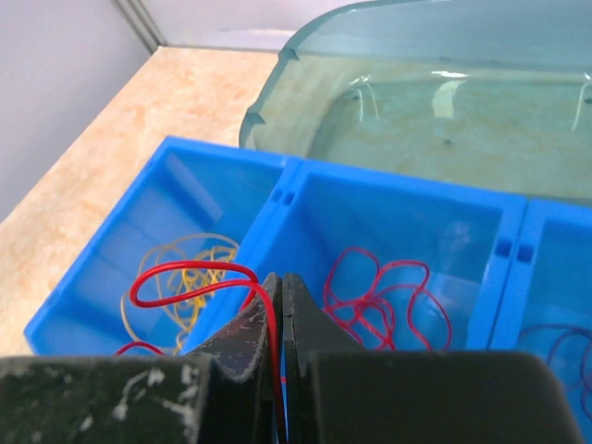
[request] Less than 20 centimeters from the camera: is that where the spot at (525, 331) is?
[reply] No
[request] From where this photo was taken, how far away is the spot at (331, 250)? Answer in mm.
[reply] 356
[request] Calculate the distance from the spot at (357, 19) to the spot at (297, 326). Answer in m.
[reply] 0.44
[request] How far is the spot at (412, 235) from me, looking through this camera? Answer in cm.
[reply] 30
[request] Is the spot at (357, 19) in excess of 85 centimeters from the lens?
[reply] No
